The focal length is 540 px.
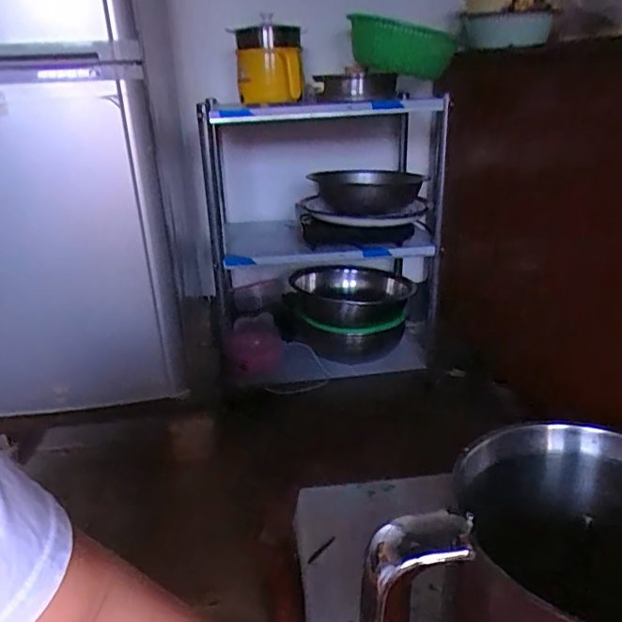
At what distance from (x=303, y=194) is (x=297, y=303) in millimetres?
312

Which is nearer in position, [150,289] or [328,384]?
[150,289]

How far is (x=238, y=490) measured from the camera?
1.288 metres

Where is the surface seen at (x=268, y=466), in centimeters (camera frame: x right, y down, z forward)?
(-10.3, 37.4, 130.0)

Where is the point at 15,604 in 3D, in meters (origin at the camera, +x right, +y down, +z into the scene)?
(-0.150, 0.149, 0.275)

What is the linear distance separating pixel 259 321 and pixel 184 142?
515 mm

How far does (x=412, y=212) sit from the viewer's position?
139.5 cm

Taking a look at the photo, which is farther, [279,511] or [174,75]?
[174,75]

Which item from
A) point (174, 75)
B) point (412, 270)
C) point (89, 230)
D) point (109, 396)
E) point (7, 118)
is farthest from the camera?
point (412, 270)

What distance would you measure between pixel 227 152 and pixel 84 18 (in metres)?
0.818

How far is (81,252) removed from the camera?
1049 mm

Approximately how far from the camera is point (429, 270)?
1.590 m

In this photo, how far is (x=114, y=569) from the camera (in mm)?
331

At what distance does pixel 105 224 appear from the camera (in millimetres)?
1037

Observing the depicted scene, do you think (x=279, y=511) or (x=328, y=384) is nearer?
(x=279, y=511)

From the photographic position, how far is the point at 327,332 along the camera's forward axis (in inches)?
60.24

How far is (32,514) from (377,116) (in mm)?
1158

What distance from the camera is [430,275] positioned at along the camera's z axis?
5.265ft

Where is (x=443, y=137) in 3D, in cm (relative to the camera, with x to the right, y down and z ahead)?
(31.3, -41.1, 128.3)

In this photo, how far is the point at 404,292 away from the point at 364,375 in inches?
12.89

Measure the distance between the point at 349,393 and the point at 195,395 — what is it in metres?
0.449

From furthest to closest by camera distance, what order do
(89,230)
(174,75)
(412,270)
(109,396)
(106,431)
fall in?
(412,270), (174,75), (106,431), (109,396), (89,230)

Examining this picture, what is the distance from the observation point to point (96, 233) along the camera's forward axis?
1041 millimetres
